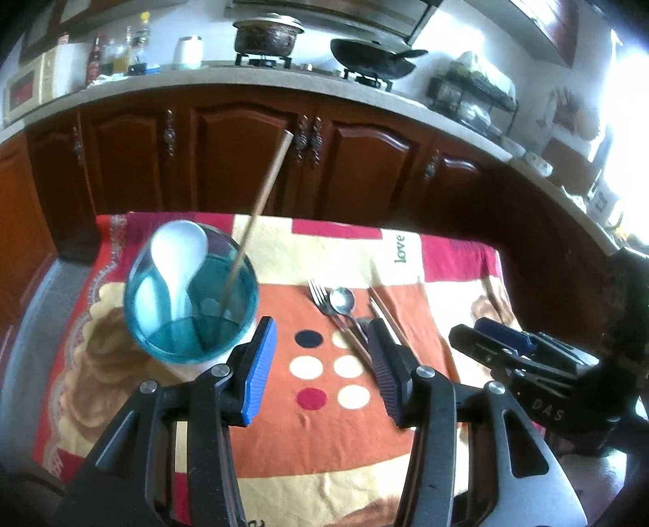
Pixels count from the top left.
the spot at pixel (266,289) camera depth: 14.2 inches
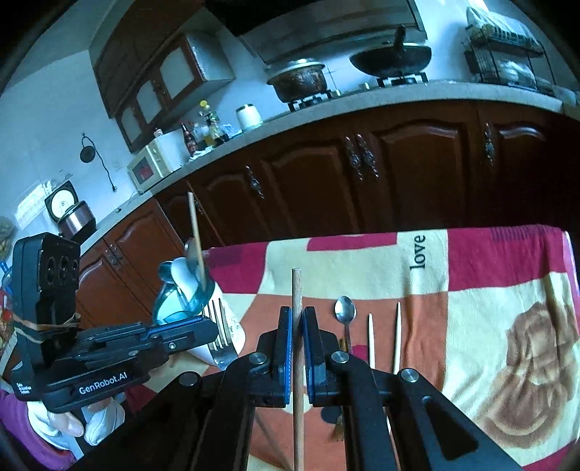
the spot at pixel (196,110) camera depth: 49.7 inches
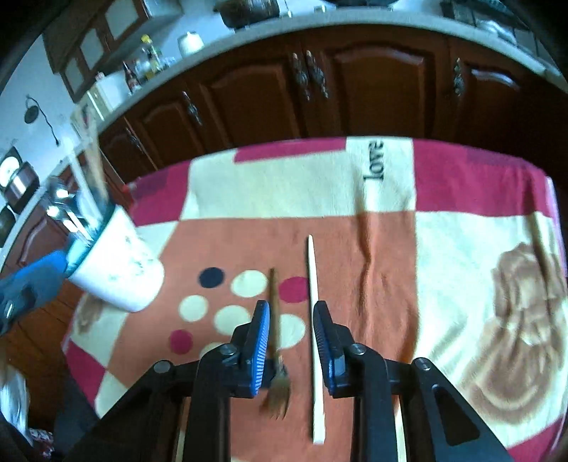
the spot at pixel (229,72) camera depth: 18.8 inches
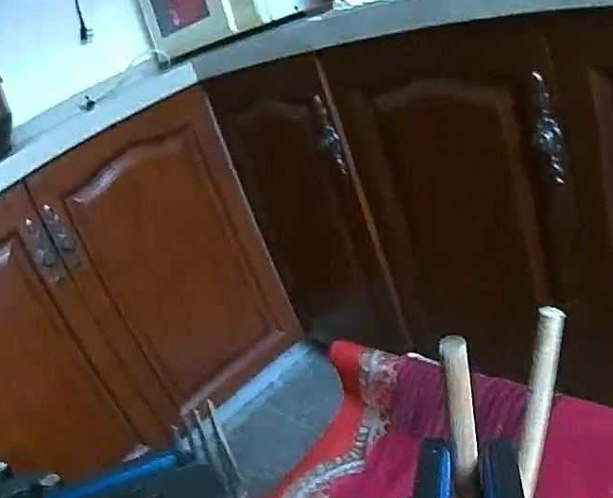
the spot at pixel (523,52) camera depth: 24.8 inches
